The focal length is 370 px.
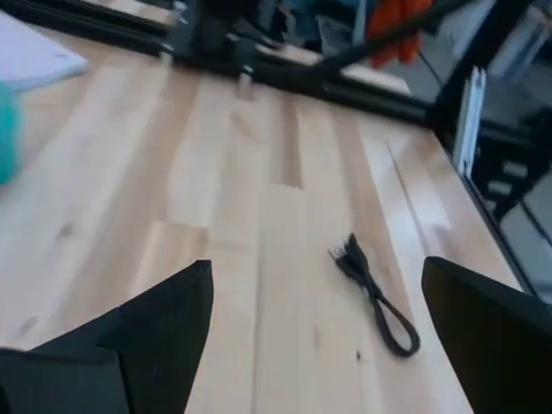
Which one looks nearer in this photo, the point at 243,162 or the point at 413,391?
the point at 413,391

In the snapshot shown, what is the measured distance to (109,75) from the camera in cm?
44.7

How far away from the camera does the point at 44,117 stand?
0.359 meters

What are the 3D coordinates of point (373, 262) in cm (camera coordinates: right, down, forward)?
(9.0, 5.1, 34.1)

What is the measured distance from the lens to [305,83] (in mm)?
546

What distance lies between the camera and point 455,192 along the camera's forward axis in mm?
474

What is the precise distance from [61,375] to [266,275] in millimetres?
255

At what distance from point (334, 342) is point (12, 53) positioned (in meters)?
0.440

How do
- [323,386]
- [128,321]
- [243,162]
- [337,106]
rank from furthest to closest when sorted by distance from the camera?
[337,106], [243,162], [323,386], [128,321]

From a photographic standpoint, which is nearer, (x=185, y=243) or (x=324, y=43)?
(x=185, y=243)

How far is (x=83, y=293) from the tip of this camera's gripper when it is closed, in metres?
0.198

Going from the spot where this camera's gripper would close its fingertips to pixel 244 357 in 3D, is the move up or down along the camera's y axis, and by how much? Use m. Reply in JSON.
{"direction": "down", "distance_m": 0.079}

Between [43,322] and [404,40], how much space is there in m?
0.512

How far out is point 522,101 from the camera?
350.8 centimetres

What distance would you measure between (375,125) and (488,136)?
20.6 centimetres

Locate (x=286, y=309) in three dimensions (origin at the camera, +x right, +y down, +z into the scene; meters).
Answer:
(0.008, 0.077, 0.279)

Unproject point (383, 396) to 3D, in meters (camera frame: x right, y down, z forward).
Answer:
(0.074, 0.129, 0.250)

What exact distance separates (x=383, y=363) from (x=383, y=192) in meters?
0.212

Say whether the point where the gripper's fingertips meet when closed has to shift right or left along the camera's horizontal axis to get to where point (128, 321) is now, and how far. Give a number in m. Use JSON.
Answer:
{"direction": "left", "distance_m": 0.039}

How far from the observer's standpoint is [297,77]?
54.1 centimetres

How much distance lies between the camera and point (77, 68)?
1.396ft

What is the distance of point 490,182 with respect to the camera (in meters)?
0.655

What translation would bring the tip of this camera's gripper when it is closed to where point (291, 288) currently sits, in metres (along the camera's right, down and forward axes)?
(0.000, 0.044, 0.186)

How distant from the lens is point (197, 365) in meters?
0.091

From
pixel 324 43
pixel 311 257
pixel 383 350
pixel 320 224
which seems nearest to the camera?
pixel 383 350

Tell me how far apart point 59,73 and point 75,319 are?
29.8cm

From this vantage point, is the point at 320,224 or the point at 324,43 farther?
the point at 324,43
